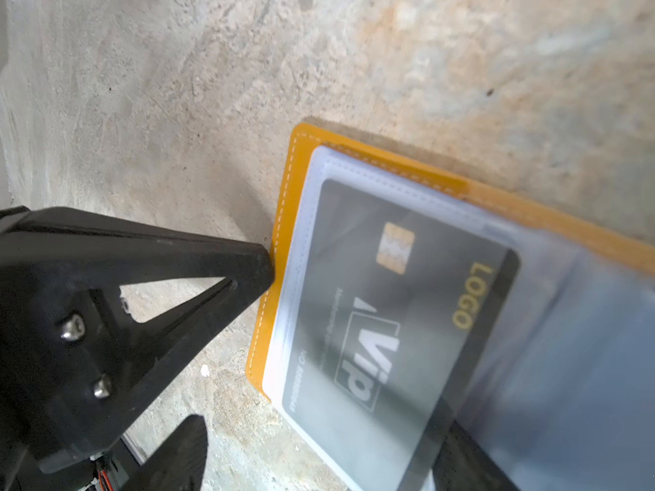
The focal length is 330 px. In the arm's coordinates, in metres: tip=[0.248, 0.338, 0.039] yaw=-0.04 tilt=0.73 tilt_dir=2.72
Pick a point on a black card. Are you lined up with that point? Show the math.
Black card: at (408, 281)
Where the gripper would land if lowered straight down: (353, 393)
Gap right in the picture ≈ 0.016 m
Gap up in the picture ≈ 0.041 m
Picture right, in the arm's axes = (cos(yaw), sin(yaw)) = (cos(-0.04), sin(-0.04)) = (0.999, -0.040)
Picture up, in the arm's axes = (-sin(yaw), cos(yaw)) = (0.040, 0.999)
Move = gap right × picture right + gap up × picture up = 0.016 × (0.999, -0.040) + 0.041 × (0.040, 0.999) = (0.018, 0.040) m
Goal = tip + move = (0.248, 0.338) + (0.018, 0.040) = (0.266, 0.378) m
Distance to move = √(0.018² + 0.040²) = 0.044 m
Lined up (within 0.02 m)? 0.044 ≥ 0.02, so no
